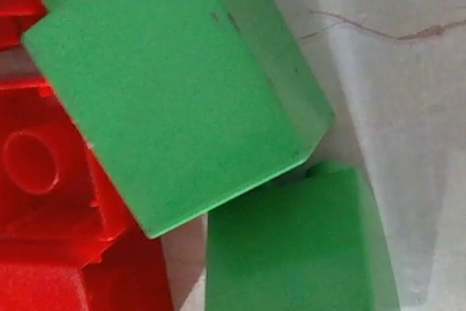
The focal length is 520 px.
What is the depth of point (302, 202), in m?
0.097
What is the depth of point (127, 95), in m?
0.079
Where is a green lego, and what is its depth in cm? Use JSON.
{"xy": [170, 56], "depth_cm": 7.5}
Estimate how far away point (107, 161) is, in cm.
8.3
